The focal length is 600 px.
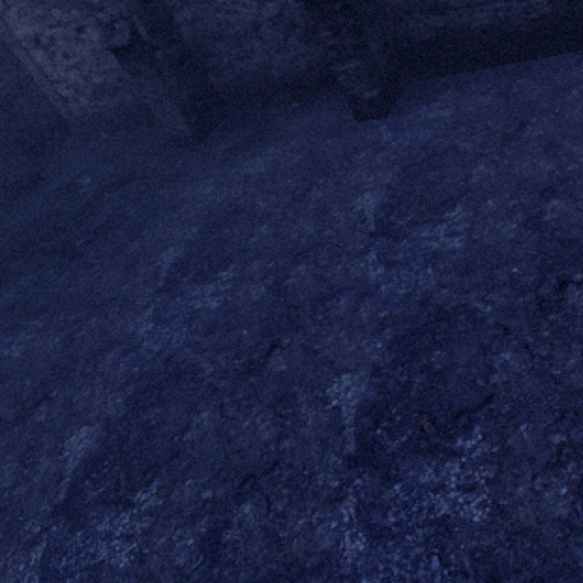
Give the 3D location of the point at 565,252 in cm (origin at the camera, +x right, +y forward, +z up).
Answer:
(295, 602, 43)

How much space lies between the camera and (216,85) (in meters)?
12.8

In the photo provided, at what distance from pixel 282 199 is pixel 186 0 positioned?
480cm

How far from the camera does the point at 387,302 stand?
6.76 metres

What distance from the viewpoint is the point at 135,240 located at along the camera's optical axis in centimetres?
1072

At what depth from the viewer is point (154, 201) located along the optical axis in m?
11.6

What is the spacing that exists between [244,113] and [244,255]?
525 centimetres

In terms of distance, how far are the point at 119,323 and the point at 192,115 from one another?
532 centimetres

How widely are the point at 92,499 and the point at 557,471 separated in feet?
15.5

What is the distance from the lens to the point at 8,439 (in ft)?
26.8

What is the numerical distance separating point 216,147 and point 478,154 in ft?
19.3

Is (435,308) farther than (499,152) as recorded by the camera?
No

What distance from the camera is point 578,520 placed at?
4.13 metres

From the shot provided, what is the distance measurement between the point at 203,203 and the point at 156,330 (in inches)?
119

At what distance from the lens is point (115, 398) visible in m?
7.78

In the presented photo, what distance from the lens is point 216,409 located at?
22.3 ft

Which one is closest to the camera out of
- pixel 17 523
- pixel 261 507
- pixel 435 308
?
pixel 261 507

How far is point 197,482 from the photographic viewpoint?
6175 millimetres

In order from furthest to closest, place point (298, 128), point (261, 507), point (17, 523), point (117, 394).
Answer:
point (298, 128)
point (117, 394)
point (17, 523)
point (261, 507)

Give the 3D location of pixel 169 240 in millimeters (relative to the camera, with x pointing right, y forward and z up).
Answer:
(-1869, 10187, 832)

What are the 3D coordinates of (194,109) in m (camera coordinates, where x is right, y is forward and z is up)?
(-1.85, 12.55, 3.67)

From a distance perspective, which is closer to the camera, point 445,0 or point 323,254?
point 323,254

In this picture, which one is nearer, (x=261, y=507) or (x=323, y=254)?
(x=261, y=507)
